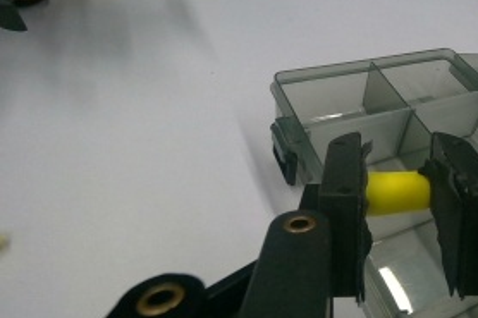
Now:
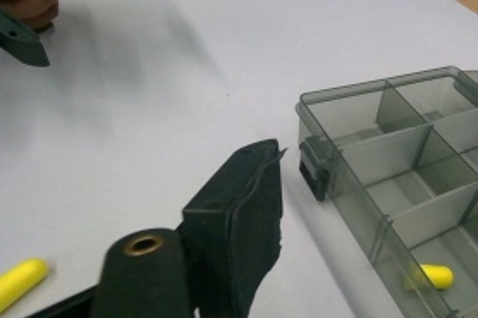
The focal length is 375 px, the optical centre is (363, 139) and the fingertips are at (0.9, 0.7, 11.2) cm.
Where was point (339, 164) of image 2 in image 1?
[306, 147]
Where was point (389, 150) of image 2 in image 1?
[367, 134]
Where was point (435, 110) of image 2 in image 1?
[429, 95]
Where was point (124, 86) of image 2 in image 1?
[112, 59]
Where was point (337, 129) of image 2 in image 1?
[321, 111]
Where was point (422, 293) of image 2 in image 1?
[375, 289]
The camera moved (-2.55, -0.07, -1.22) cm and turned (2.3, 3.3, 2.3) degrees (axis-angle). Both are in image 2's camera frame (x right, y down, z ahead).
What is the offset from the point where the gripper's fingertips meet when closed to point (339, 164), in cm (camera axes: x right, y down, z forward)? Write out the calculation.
Same point in image 1: (306, 147)
Lens distortion: small
Corrected for the turn = (306, 147) rotated by (-2.3, -3.3, -2.3) degrees = (284, 165)
Disparity in x = 284 - 339 = -55 px
Pixels from centre = 284 - 363 = -79 px
Depth = (focal length * move right - pixels from centre * move ahead) / disparity = (375 * (-2.55) - (-79) * (-1.22)) / (-55) = (-956.25 - 96.38) / (-55) = -1052.63 / (-55) = 19.1 cm
Right of the camera = (x - centre x) * depth / focal length = (339 - 363) * 19.1 / 375 = -1.2 cm
Down from the camera = (y - centre y) * depth / focal length = (164 - 139) * 19.1 / 375 = 1.3 cm
From the fingertips = (right, down, depth) - fingertips = (-1.2, 1.3, 19.1) - (0.9, 0.7, 11.2) = (-2.1, 0.6, 7.9) cm
If I closed now, would that point be between the fingertips? no
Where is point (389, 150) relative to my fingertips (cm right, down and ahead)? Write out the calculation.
Same point in image 1: (367, 134)
Lens distortion: small
Corrected for the turn = (367, 134) rotated by (-2.3, -3.3, -2.3) degrees = (345, 149)
Disparity in x = 345 - 389 = -44 px
Pixels from centre = 345 - 363 = -18 px
Depth = (focal length * move right - pixels from centre * move ahead) / disparity = (375 * (-2.55) - (-18) * (-1.22)) / (-44) = (-956.25 - 21.96) / (-44) = -978.21 / (-44) = 22.2 cm
Right of the camera = (x - centre x) * depth / focal length = (389 - 363) * 22.2 / 375 = 1.5 cm
Down from the camera = (y - centre y) * depth / focal length = (150 - 139) * 22.2 / 375 = 0.7 cm
From the fingertips = (right, down, depth) - fingertips = (1.5, 0.7, 22.2) - (0.9, 0.7, 11.2) = (0.6, 0.0, 11.0) cm
If I closed now, would that point be between the fingertips? no
